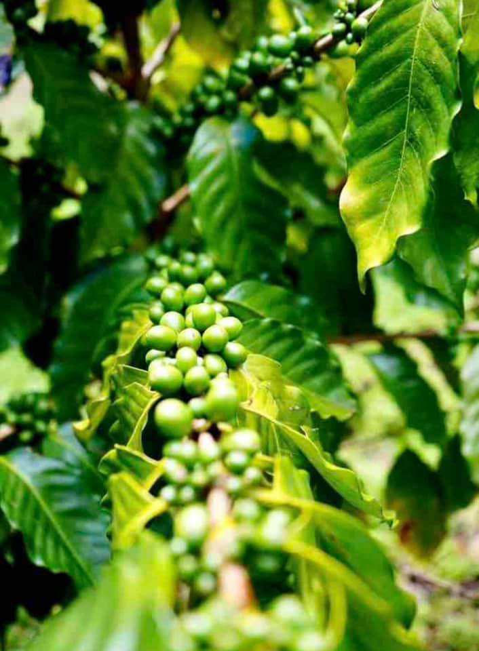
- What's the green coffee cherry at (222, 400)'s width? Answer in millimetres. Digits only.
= 13
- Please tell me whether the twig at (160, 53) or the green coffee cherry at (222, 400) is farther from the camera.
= twig
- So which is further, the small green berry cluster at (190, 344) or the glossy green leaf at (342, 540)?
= small green berry cluster
